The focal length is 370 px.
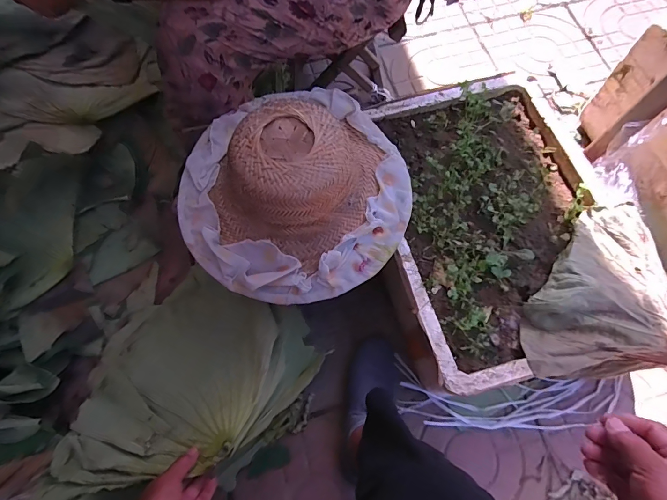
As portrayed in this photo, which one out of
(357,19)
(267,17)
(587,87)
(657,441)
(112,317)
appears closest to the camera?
(657,441)

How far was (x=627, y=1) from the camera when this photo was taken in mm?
1160

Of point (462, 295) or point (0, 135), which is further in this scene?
point (0, 135)

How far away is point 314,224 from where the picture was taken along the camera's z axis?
52.8 centimetres

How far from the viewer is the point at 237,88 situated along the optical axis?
0.652 metres

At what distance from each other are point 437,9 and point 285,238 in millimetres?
1044

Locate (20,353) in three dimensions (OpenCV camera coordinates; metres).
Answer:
(-0.646, 0.213, 0.765)

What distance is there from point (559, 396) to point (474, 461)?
0.730 ft

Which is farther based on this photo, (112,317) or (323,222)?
(112,317)

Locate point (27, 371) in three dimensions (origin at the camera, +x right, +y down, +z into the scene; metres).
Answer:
(-0.618, 0.245, 0.749)

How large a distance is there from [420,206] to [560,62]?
2.599 ft

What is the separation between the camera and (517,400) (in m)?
0.754

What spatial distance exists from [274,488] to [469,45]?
1.262 metres

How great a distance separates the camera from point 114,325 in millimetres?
846

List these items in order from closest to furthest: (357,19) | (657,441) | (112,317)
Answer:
(657,441) < (357,19) < (112,317)

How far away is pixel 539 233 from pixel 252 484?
2.378 feet

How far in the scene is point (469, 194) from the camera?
2.206ft

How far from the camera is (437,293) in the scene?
637 millimetres

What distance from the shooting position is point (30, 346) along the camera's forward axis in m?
0.758

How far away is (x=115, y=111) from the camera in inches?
39.08

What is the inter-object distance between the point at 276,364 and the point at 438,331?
0.926 feet

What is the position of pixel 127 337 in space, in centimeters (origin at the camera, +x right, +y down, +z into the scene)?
(-44.5, 18.9, 79.9)

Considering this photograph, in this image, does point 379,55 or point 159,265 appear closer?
point 159,265
